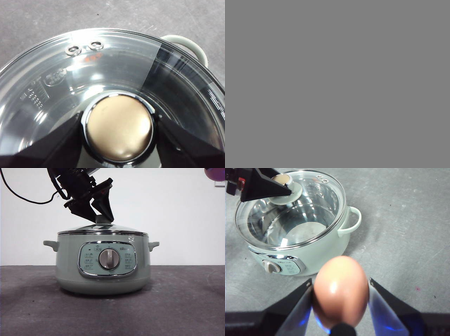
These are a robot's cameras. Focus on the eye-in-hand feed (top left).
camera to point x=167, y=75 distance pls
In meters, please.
It's about 0.216 meters away.
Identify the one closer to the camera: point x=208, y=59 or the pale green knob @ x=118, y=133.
It's the pale green knob @ x=118, y=133.
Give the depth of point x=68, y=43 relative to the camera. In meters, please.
It's roughly 0.207 meters from the lens.
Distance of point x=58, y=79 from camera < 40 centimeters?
Yes
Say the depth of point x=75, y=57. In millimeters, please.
Roughly 209 millimeters from the viewpoint.
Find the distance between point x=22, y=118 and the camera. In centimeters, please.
It's about 19.3 centimeters away.
